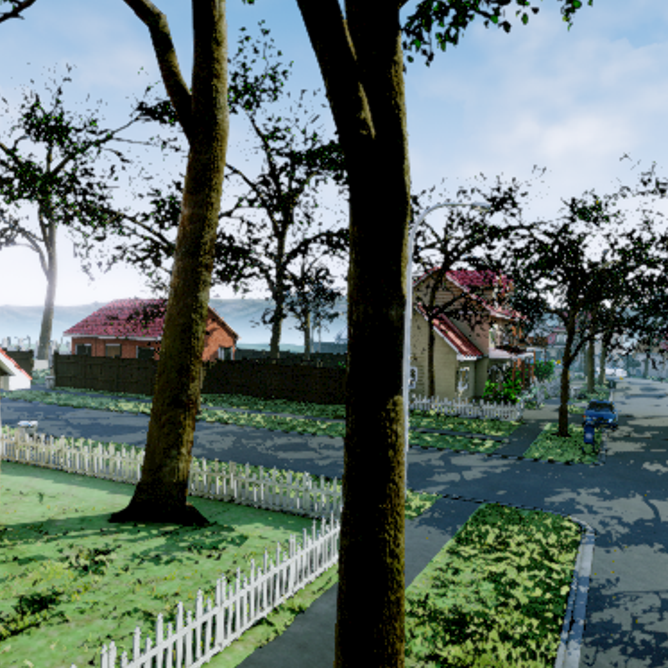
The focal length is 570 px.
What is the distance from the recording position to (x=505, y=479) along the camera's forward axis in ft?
62.9

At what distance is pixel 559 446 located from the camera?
2504 cm

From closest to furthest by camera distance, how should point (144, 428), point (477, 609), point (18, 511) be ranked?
point (477, 609) < point (18, 511) < point (144, 428)

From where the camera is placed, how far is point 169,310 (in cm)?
1382

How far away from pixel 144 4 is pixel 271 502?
42.3 ft

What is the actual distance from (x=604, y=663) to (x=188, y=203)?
40.1ft

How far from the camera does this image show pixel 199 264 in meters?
13.8

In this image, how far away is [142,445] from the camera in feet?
77.0

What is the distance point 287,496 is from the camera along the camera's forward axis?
14.7 m

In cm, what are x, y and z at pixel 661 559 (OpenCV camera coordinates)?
(732, 505, 1228)

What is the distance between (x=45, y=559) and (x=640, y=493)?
54.8ft

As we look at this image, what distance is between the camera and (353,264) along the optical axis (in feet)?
18.8

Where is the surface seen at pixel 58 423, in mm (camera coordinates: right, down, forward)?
(-13190, 4380, 28010)

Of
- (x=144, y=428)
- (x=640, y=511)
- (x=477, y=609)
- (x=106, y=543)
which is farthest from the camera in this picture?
(x=144, y=428)

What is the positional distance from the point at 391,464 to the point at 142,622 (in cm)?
586

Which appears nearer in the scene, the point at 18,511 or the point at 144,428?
the point at 18,511

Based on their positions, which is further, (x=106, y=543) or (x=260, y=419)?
(x=260, y=419)

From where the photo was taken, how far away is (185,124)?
46.0 feet

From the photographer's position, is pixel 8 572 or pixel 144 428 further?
pixel 144 428

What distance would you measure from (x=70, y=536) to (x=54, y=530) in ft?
1.90

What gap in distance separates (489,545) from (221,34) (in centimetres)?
1350

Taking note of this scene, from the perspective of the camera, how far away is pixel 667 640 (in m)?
8.92

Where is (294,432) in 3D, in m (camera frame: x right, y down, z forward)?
(-1.83, 4.78, 27.35)
